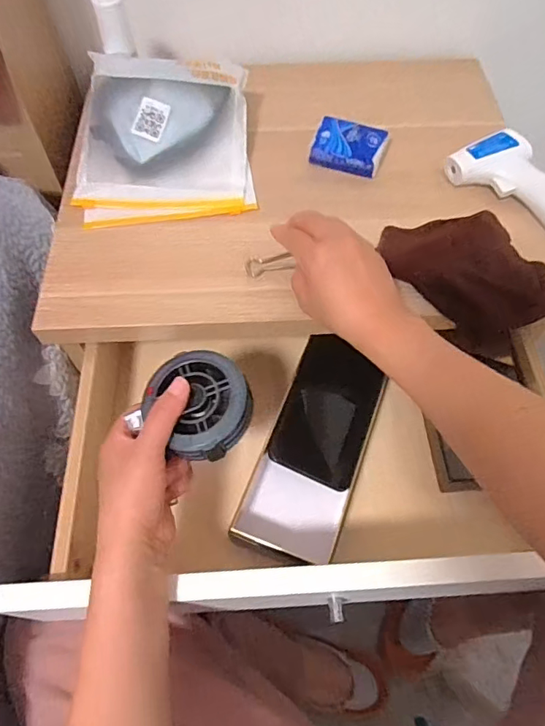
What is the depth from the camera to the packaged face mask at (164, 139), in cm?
52.9
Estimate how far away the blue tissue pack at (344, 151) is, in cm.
55.3
